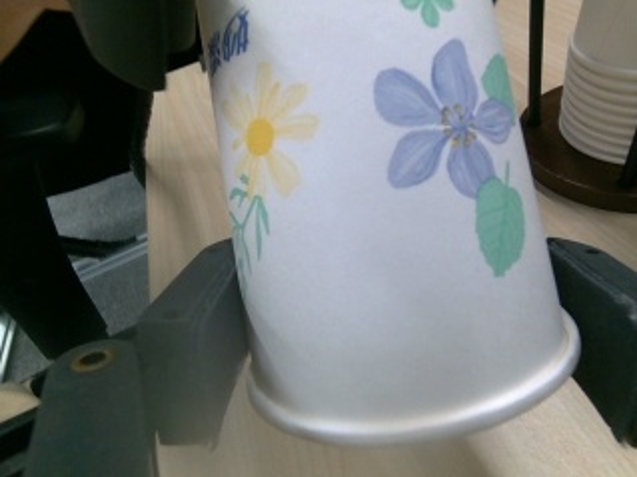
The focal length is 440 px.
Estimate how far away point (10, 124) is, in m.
0.313
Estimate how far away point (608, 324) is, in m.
0.064
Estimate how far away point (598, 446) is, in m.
0.137
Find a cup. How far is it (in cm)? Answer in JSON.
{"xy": [386, 228], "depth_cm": 5.3}
